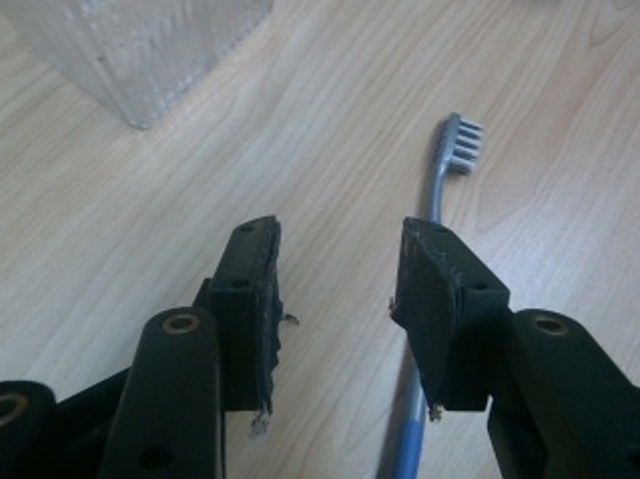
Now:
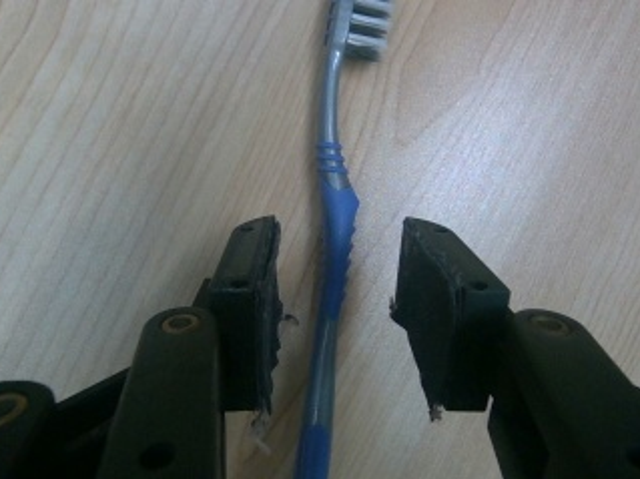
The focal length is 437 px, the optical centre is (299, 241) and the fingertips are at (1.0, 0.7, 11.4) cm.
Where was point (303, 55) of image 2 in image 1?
[417, 166]
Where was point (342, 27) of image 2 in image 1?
[448, 151]
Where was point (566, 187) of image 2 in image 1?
[600, 277]
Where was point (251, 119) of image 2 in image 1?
[379, 201]
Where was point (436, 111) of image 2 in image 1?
[505, 213]
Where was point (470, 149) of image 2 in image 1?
[529, 241]
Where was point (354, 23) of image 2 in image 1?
[455, 149]
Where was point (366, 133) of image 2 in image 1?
[456, 220]
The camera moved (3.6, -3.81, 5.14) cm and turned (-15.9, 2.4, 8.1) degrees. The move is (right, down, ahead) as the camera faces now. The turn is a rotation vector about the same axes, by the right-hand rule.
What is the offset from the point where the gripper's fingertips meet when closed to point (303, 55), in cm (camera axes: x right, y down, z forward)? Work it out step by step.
Same point in image 1: (417, 166)
Lens distortion: small
With the camera's turn undone = (417, 166) rotated by (15.9, -2.4, -8.1) degrees = (386, 16)
Disparity in x = 386 - 303 = 83 px
Pixels from centre = 386 - 299 = 87 px
Depth = (focal length * move right - pixels from centre * move ahead) / disparity = (437 * 3.6 - 87 * 5.14) / 83 = (1573.2 - 447.18) / 83 = 1126.02 / 83 = 13.6 cm
Right of the camera = (x - centre x) * depth / focal length = (303 - 299) * 13.6 / 437 = 0.1 cm
Down from the camera = (y - centre y) * depth / focal length = (55 - 241) * 13.6 / 437 = -5.8 cm
From the fingertips = (right, down, depth) - fingertips = (0.1, -5.8, 13.6) - (1.0, 0.7, 11.4) = (-0.9, -6.5, 2.2) cm
Between the fingers? no
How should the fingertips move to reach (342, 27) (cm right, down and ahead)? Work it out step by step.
Same point in image 1: (448, 151)
Lens distortion: small
With the camera's turn undone = (448, 151) rotated by (15.9, -2.4, -8.1) degrees = (418, -6)
Disparity in x = 418 - 342 = 76 px
Pixels from centre = 418 - 299 = 119 px
Depth = (focal length * move right - pixels from centre * move ahead) / disparity = (437 * 3.6 - 119 * 5.14) / 76 = (1573.2 - 611.66) / 76 = 961.54 / 76 = 12.7 cm
Right of the camera = (x - centre x) * depth / focal length = (342 - 299) * 12.7 / 437 = 1.2 cm
Down from the camera = (y - centre y) * depth / focal length = (27 - 241) * 12.7 / 437 = -6.2 cm
From the fingertips = (right, down, depth) - fingertips = (1.2, -6.2, 12.7) - (1.0, 0.7, 11.4) = (0.2, -6.9, 1.3) cm
Between the fingers? no
